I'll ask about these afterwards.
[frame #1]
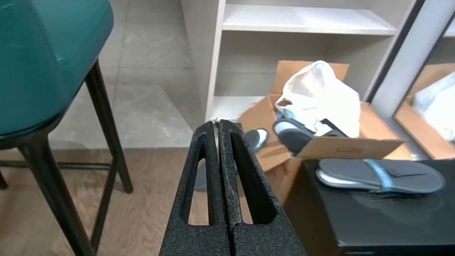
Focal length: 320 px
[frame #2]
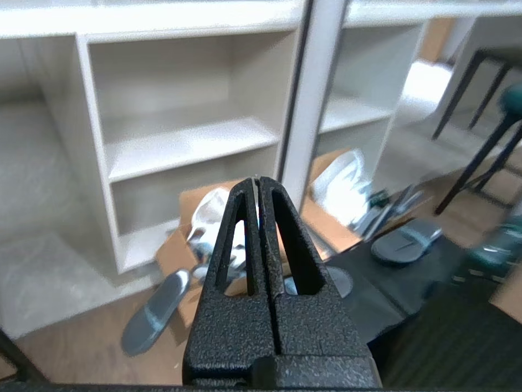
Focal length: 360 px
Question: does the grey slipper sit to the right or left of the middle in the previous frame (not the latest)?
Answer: Right

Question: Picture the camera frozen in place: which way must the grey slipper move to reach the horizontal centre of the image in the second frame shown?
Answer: Right

